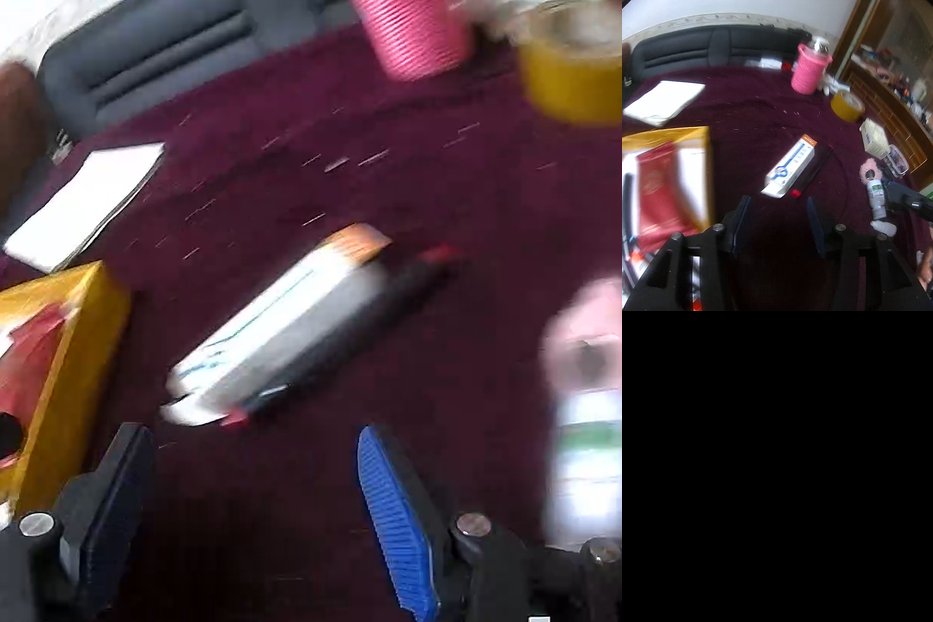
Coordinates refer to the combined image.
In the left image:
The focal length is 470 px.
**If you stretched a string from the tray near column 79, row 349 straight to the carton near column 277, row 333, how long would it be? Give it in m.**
0.143 m.

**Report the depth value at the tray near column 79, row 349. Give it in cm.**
30.1 cm.

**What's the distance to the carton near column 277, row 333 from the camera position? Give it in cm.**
24.3 cm.

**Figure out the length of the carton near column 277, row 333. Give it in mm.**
165 mm.

